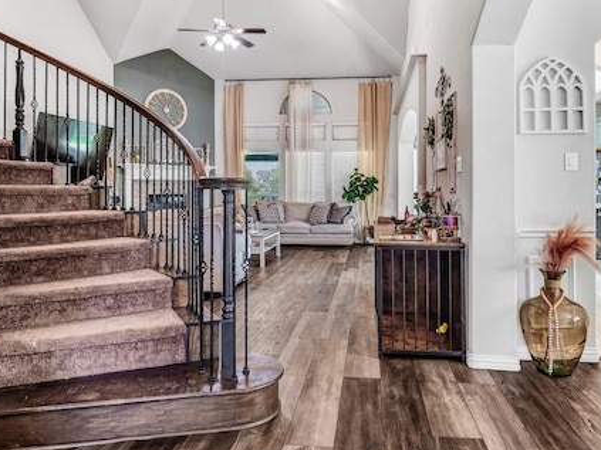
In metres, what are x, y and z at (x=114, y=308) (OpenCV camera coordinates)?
(-1.02, 0.46, 2.47)

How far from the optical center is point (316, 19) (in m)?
7.85

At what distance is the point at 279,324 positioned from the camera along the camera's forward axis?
12.0 feet

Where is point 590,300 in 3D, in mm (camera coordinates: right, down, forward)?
(1883, 486, 2752)

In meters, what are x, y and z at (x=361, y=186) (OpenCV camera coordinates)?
(1.29, -0.81, 8.95)

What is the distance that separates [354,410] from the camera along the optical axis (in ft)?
7.27

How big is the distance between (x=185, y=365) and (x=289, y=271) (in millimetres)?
3693

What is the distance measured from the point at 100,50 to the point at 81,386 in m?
6.10

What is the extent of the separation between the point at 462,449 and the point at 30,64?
6.07 meters

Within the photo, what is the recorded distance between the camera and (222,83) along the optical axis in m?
9.76

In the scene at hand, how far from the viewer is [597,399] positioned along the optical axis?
7.46 feet

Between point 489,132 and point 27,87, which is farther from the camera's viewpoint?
point 27,87

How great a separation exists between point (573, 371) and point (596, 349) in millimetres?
321

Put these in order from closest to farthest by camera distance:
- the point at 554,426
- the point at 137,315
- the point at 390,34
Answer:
the point at 554,426
the point at 137,315
the point at 390,34

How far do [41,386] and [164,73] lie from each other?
311 inches

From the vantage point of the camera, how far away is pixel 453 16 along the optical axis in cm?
308

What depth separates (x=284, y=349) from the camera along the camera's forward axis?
3092mm

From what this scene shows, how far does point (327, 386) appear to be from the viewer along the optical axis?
2.51 meters

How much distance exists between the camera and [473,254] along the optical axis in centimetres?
271

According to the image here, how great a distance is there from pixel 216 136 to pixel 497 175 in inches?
315

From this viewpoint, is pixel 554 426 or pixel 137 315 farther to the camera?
pixel 137 315

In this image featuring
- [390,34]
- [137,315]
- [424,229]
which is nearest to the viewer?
[137,315]
